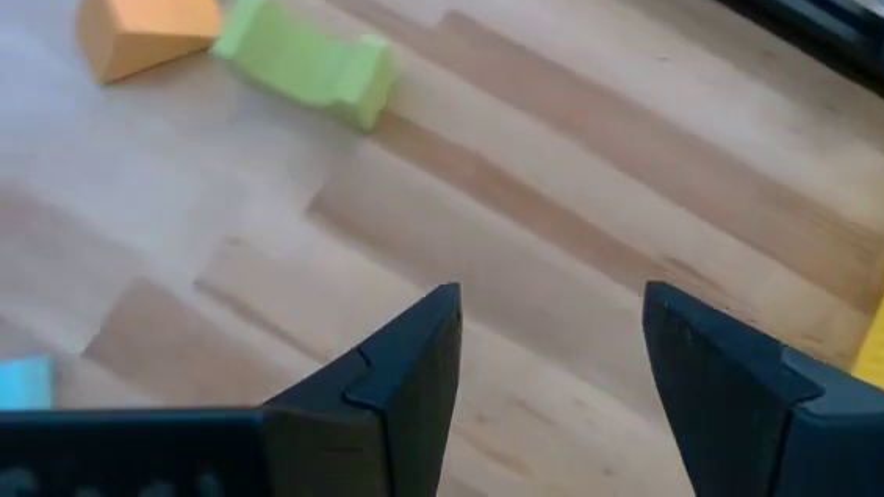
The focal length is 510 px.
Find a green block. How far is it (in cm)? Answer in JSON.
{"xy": [305, 61], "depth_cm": 21.1}
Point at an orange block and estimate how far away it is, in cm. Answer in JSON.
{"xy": [149, 21], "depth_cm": 19.7}
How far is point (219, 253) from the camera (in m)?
0.211
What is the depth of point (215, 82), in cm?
22.0
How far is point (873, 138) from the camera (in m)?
0.239
